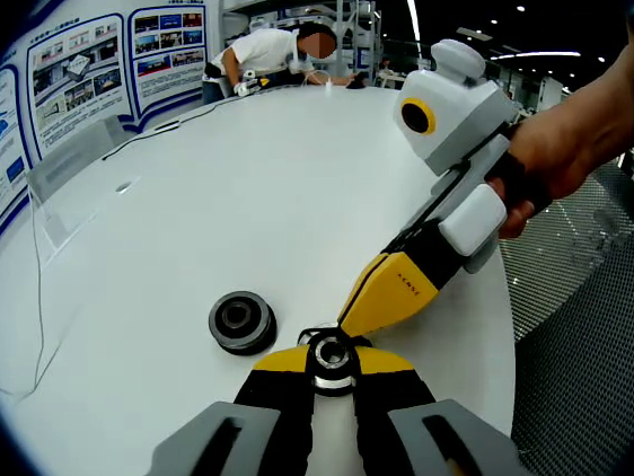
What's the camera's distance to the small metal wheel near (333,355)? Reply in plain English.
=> The camera sees the small metal wheel near (333,355) at a depth of 12.8 centimeters.
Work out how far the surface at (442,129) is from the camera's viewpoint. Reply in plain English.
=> Relative to the camera, the surface at (442,129) sits at a depth of 12.1 centimeters.
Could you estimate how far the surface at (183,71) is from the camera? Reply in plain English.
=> Looking through the camera, the surface at (183,71) is about 169.4 centimeters away.
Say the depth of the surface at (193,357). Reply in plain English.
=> Measured from the camera, the surface at (193,357) is 13.4 centimeters away.
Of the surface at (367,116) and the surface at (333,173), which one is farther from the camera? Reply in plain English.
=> Measured from the camera, the farther of the surface at (333,173) and the surface at (367,116) is the surface at (367,116).
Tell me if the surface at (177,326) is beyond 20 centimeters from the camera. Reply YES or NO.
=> NO
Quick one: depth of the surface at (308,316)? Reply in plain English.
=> The surface at (308,316) has a depth from the camera of 16.1 centimeters.
